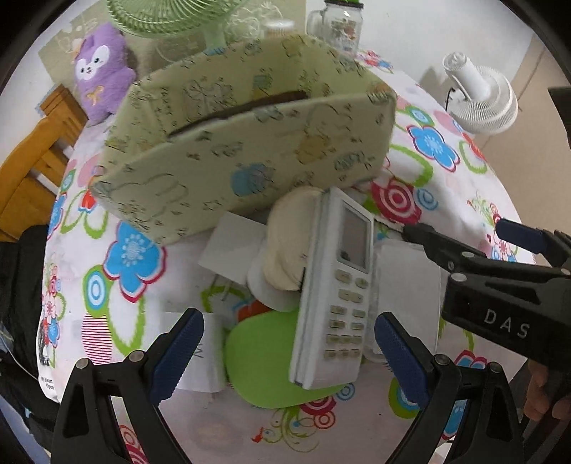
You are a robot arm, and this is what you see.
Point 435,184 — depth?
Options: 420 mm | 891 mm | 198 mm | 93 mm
198 mm
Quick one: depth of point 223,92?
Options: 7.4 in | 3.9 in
7.4 in
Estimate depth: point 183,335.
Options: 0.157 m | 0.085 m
0.085 m
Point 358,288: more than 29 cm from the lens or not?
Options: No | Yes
No
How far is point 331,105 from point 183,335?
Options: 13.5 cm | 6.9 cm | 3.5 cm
13.5 cm
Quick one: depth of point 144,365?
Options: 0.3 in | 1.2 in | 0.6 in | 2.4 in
2.4 in
